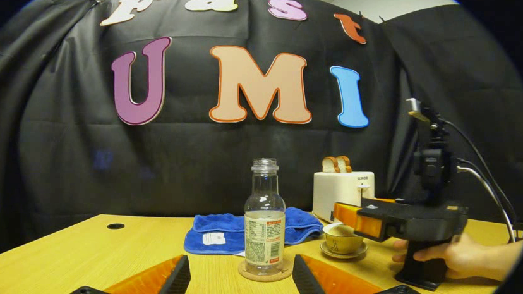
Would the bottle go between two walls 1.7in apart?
no
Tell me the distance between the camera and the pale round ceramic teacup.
about 11.3in
